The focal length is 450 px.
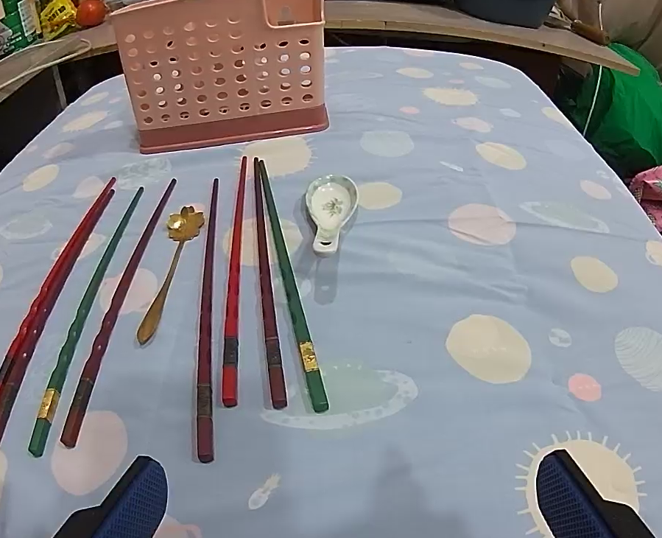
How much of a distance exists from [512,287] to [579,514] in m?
0.201

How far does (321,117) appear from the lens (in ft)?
1.376

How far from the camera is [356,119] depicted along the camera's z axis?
1.423ft

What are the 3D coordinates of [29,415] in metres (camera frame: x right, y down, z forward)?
(-0.173, 0.076, 0.209)

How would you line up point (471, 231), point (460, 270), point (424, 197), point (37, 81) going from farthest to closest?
point (37, 81) → point (424, 197) → point (471, 231) → point (460, 270)

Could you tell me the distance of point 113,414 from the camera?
0.689 ft

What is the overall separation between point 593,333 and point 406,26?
64.1 cm

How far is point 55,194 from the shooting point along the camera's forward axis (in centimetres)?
37.7

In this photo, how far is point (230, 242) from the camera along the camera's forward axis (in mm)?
306

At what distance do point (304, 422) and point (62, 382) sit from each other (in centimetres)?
14.4

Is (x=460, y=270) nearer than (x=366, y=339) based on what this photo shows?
No

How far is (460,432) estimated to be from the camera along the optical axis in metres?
0.198

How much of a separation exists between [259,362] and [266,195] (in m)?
0.150

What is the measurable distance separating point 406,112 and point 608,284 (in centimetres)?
27.3

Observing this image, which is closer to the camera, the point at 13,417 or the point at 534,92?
the point at 13,417

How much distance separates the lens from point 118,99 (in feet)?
1.838

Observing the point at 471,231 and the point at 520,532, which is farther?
the point at 471,231

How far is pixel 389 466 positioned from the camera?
18.7 centimetres

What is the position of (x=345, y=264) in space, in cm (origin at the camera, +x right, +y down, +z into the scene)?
(0.9, -0.3, 28.4)

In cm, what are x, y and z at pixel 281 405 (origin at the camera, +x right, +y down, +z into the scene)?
(-2.4, 6.5, 21.1)

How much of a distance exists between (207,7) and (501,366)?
0.349 metres

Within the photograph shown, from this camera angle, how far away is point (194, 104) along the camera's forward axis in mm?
388

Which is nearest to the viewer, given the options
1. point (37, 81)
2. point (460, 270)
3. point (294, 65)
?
point (460, 270)
